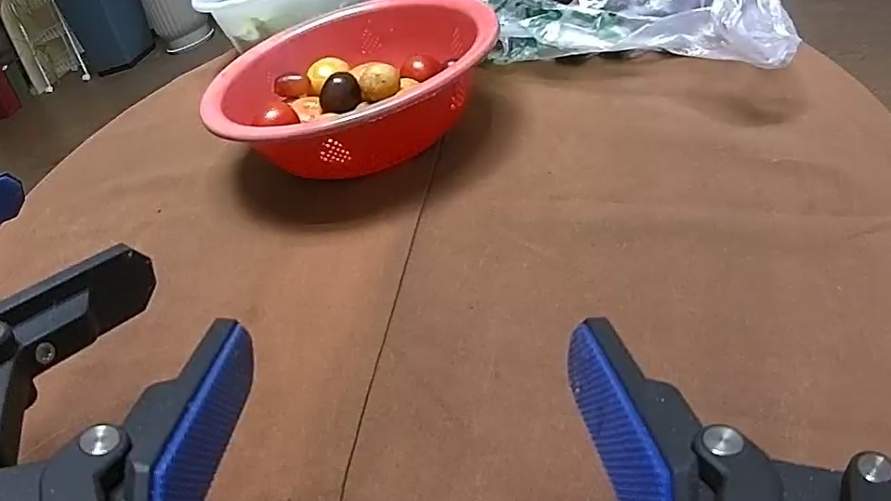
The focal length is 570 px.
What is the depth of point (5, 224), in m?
0.425
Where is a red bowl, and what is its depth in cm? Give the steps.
Pixel: (388, 133)
Opposite edges: (226, 138), (494, 42)
Span in the image = √((494 − 226)² + (138 − 42)²) = 285 px
Physical span ≈ 15.6 cm
Distance from the camera = focal length × physical span ÷ span in the image = 570 × 15.6 ÷ 285 = 31.2 cm
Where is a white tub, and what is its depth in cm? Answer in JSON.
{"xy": [244, 11], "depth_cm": 46.2}
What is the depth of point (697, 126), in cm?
30.0
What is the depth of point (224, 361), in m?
0.099
